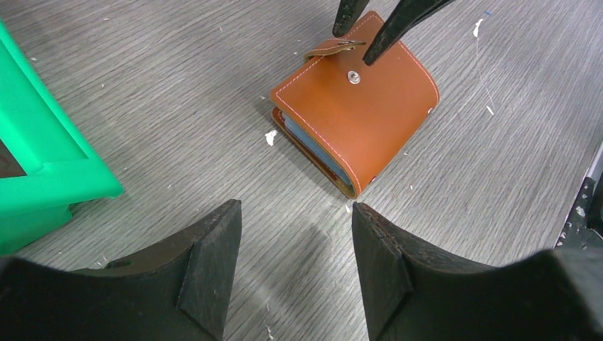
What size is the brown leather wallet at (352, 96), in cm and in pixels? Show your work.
True size ≈ 8.1 cm
Edge pixels: (309, 51), (401, 146)
Size in pixels = √((401 − 309)² + (146 − 51)²) = 132 px
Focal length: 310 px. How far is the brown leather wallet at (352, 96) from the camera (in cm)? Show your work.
Depth = focal length × true size / size in pixels = 310 × 8.1 / 132 = 19.0 cm
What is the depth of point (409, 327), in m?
0.072
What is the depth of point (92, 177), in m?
0.119
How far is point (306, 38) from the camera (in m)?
0.219
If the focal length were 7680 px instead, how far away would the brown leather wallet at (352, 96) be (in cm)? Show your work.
Depth = focal length × true size / size in pixels = 7680 × 8.1 / 132 = 471.3 cm
